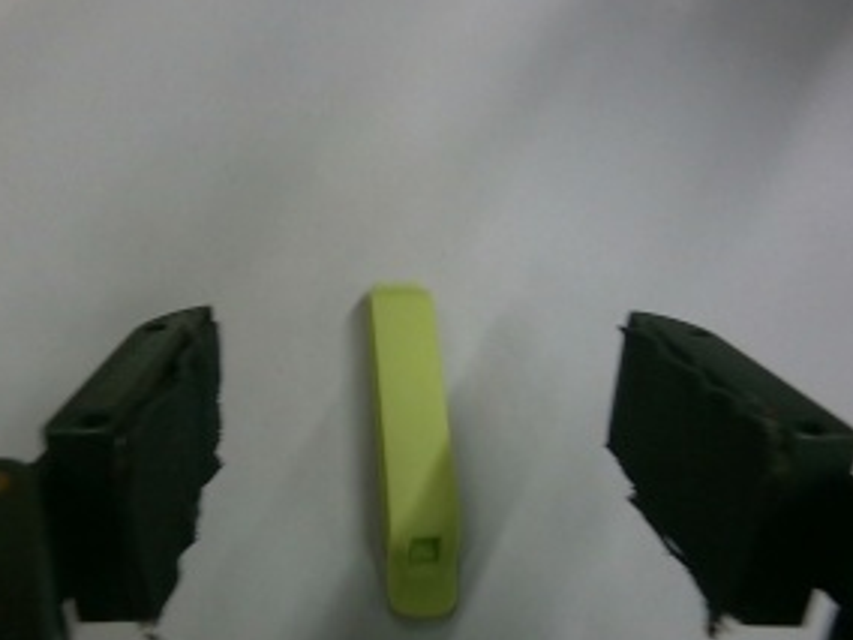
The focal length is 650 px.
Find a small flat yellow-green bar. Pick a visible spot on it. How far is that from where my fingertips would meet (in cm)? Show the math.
Where the fingertips would meet: at (413, 377), depth ≈ 11.4 cm
Small flat yellow-green bar: at (412, 455), depth ≈ 12.2 cm
Ahead = object depth − fingertip depth = 12.2 − 11.4 = 0.8 cm
Right of the fingertips ≈ 0.1 cm
Down from the fingertips ≈ 1.5 cm
Total distance = √(ahead² + right² + down²) = √(0.8² + 0.1² + 1.5²) = 1.7 cm
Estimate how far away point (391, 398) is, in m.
0.126
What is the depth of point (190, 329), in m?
0.093
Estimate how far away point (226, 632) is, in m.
0.118
